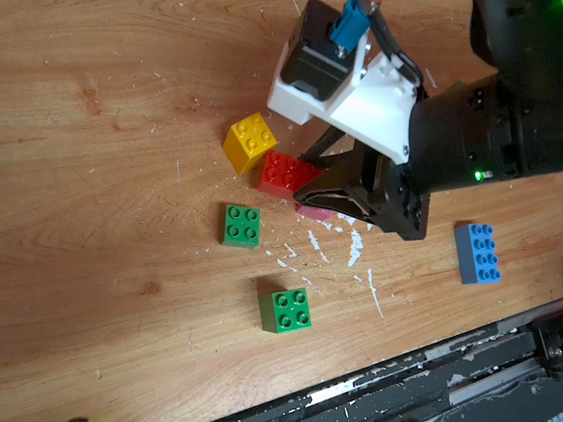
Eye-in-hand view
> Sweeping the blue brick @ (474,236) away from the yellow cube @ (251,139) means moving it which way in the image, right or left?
Right
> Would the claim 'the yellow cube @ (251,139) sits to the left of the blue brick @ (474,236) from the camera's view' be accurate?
Yes
